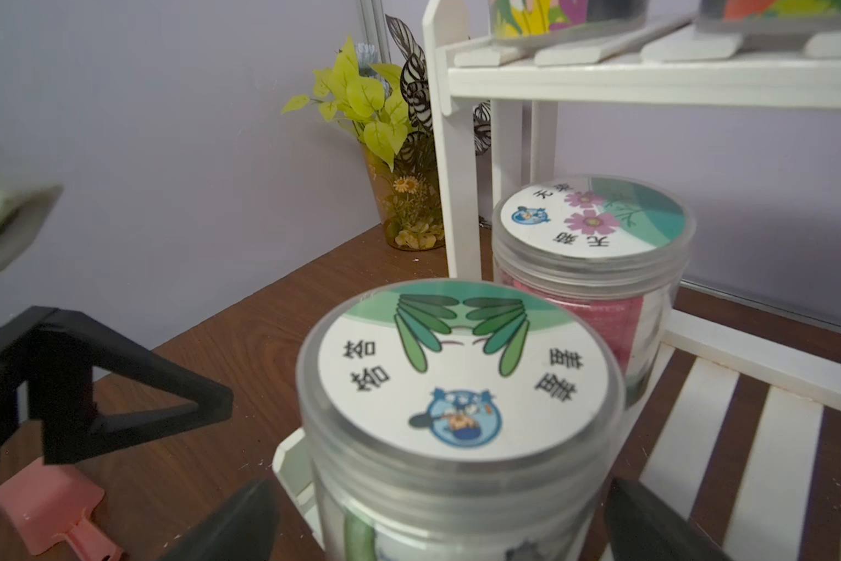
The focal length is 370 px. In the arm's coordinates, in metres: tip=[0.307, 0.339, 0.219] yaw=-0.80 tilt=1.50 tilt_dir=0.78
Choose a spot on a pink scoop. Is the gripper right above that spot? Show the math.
Pink scoop: pixel (53, 515)
Spot straight below the gripper: below the picture
Error right in the picture ≈ -0.354 m
Error up in the picture ≈ 0.122 m
Picture right, in the arm's axes = (cos(yaw), sin(yaw)) = (cos(-0.80), sin(-0.80)) = (0.697, -0.717)
Picture up, in the arm's axes = (-sin(yaw), cos(yaw)) = (0.717, 0.697)
Move = error right × picture right + error up × picture up = -0.354 × (0.697, -0.717) + 0.122 × (0.717, 0.697) = (-0.159, 0.339) m
New position = tip + move = (0.307, 0.339) + (-0.159, 0.339) = (0.148, 0.678) m
Distance to move = √((-0.159)² + 0.339²) = 0.374 m
Lined up (within 0.02 m)? 0.374 ≥ 0.02, so no
